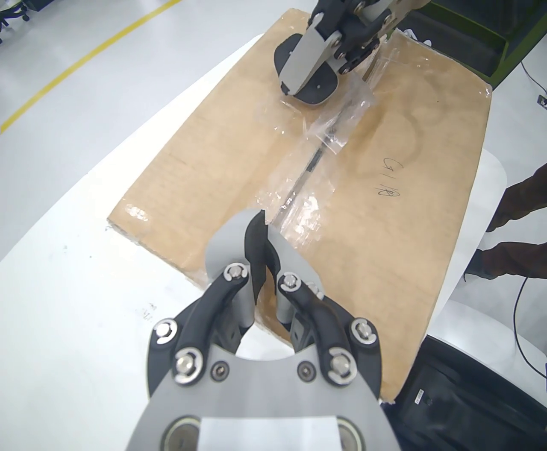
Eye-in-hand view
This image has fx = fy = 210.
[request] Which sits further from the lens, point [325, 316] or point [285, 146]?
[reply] point [285, 146]
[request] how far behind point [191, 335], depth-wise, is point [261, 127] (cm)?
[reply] 11 cm
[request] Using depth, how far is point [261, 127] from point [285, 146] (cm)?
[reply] 3 cm
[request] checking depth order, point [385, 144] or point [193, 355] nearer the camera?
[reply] point [193, 355]
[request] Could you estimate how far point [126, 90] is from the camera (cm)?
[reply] 129 cm
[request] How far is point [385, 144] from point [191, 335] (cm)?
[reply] 19 cm
